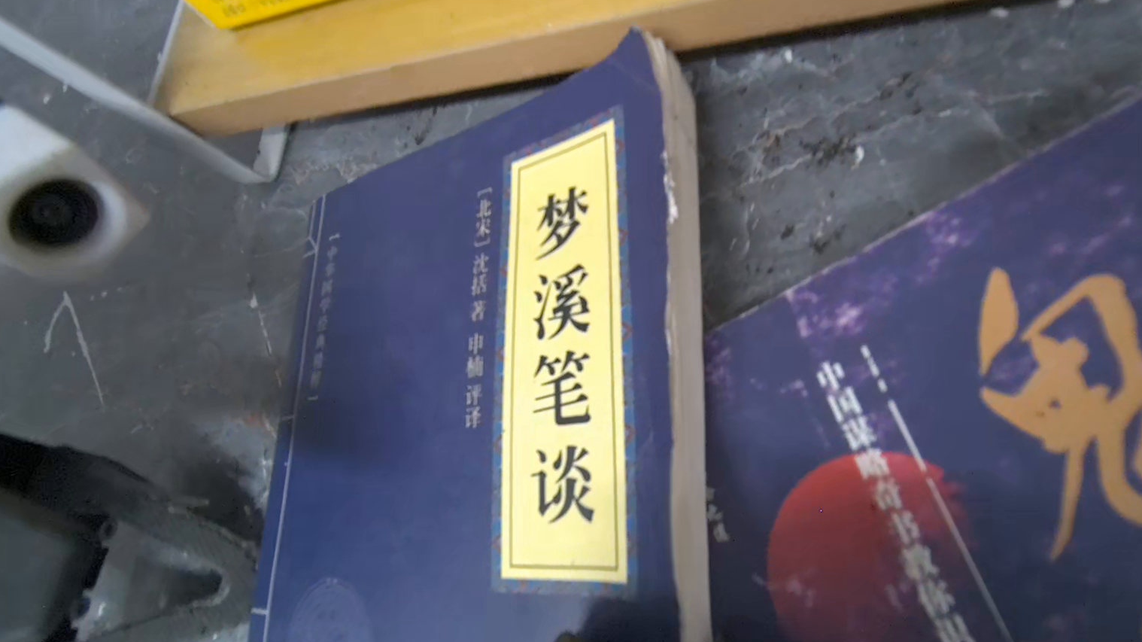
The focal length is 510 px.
- The navy book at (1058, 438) should sit in the middle of the final image. Trimming is not allowed, only adding canvas: which side, right or left?
- right
- To tow the navy book further from the centre of the photo, which side of it should the rope be tied to, right or left?
- right
